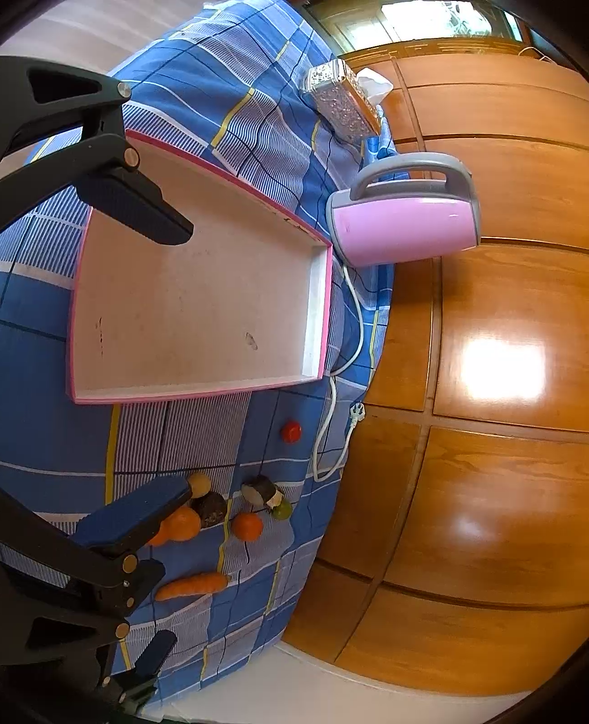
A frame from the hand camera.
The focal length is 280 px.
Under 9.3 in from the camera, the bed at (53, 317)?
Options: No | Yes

Yes

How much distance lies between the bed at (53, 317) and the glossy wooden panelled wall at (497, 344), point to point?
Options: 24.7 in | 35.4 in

24.7 in

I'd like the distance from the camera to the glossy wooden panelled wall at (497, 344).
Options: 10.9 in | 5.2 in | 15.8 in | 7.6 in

15.8 in

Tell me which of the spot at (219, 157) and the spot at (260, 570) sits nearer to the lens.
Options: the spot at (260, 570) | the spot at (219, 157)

the spot at (219, 157)

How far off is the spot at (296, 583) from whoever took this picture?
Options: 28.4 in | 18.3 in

18.3 in

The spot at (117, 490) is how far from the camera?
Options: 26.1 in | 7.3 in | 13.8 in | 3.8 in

7.3 in

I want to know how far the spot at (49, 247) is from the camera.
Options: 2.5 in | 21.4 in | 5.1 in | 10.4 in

5.1 in

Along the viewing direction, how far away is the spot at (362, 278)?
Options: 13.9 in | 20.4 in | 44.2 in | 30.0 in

20.4 in

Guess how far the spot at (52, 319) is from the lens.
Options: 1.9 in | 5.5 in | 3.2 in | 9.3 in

5.5 in

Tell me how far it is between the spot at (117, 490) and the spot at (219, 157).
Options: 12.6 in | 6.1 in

12.6 in

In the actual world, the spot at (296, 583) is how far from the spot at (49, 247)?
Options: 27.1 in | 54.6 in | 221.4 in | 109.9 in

27.1 in

